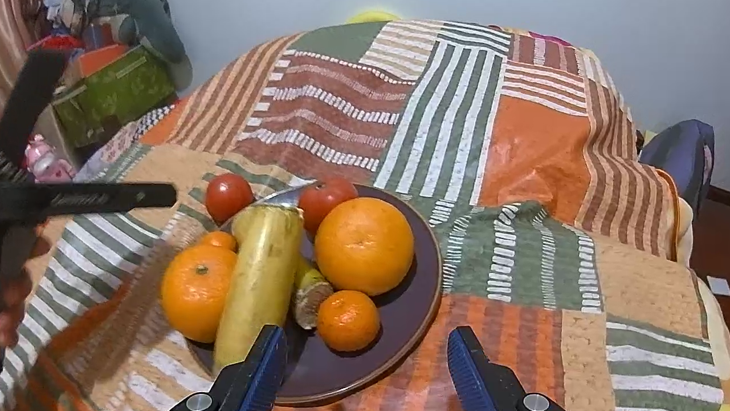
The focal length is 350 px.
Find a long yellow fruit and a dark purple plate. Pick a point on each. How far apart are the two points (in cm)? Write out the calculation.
Long yellow fruit: pixel (268, 232), depth ≈ 19.4 cm
Dark purple plate: pixel (319, 374), depth ≈ 19.9 cm
Offset in the image plane ≈ 8.7 cm
Depth offset = 19.9 − 19.4 = 0.5 cm
Total distance = √(offset in the image plane² + depth offset²) = √(8.7² + 0.5²) = 8.7 cm
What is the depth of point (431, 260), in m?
0.238
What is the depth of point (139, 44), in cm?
110.4
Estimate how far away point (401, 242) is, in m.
0.218
